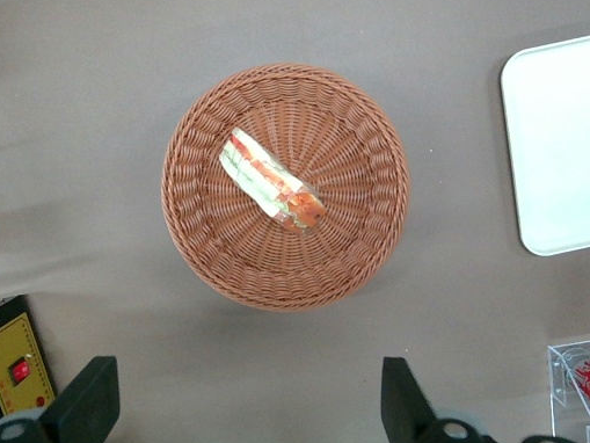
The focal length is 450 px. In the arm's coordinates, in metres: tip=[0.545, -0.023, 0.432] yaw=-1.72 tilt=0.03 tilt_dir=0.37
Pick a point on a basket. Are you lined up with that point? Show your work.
Basket: pixel (319, 122)
Where the gripper would land: (281, 214)
Offset right in the image: about 0.049 m
Offset up in the image: about 0.117 m
Image right, in the arm's axes = (cos(yaw), sin(yaw)) = (cos(-1.72), sin(-1.72)) = (-0.149, -0.989)
Image up, in the arm's axes = (-sin(yaw), cos(yaw)) = (0.989, -0.149)
Move = offset right * image right + offset up * image up = 0.049 * (-0.149, -0.989) + 0.117 * (0.989, -0.149) = (0.108, -0.066) m
Goal = tip + move = (0.545, -0.023) + (0.108, -0.066) = (0.653, -0.089) m
Length of the move = sqrt(0.108^2 + (-0.066)^2) = 0.127 m
Lined up (within 0.02 m)? 0.127 >= 0.02, so no
